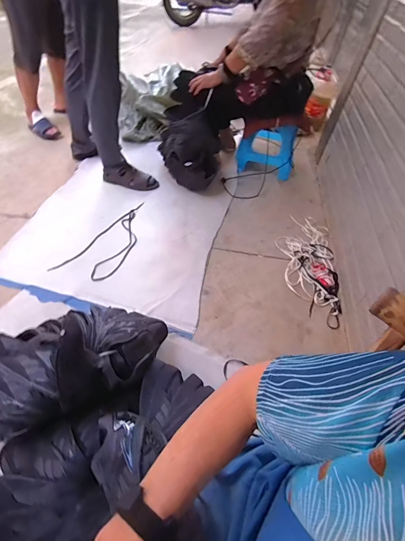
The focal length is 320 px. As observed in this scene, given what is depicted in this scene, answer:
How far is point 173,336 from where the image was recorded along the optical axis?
3.366ft

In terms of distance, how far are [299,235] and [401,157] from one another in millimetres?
517

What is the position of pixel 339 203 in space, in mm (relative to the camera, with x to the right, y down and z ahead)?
(630, -309, 1457)

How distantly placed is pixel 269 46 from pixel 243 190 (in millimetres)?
625

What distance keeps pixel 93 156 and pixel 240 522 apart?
1.682m

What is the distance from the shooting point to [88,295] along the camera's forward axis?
109.0cm

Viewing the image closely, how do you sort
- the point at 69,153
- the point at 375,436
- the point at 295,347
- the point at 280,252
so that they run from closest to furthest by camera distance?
1. the point at 375,436
2. the point at 295,347
3. the point at 280,252
4. the point at 69,153

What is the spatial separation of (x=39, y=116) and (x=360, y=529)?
7.488ft

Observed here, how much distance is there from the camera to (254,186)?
5.525 feet

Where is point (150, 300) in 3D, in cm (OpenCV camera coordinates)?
(-18.3, 10.6, 111.4)

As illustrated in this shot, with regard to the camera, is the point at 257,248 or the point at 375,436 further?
the point at 257,248

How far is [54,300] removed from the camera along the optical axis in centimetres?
107.2

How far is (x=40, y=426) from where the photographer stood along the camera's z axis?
660 mm

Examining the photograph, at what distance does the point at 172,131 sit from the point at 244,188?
1.525 feet

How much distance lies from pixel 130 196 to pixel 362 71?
1.295 meters

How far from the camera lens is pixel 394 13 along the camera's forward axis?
4.432ft

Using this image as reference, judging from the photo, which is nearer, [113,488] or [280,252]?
[113,488]

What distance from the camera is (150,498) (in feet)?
0.959

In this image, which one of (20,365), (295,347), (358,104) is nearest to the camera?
(20,365)

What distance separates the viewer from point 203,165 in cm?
144.9

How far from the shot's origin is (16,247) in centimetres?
122.4

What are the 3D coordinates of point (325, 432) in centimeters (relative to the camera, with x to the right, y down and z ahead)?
(9.7, 12.7, 25.0)

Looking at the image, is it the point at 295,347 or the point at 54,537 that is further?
the point at 295,347
